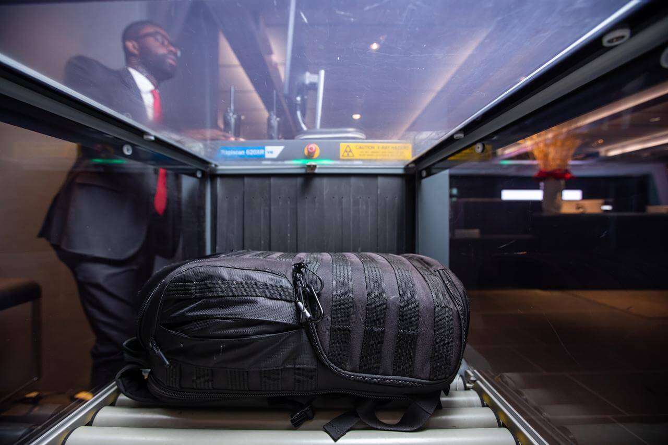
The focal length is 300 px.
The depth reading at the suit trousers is 1.62 metres.
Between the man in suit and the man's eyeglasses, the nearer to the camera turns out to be the man's eyeglasses.
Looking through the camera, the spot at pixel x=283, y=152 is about 2.11 metres away.
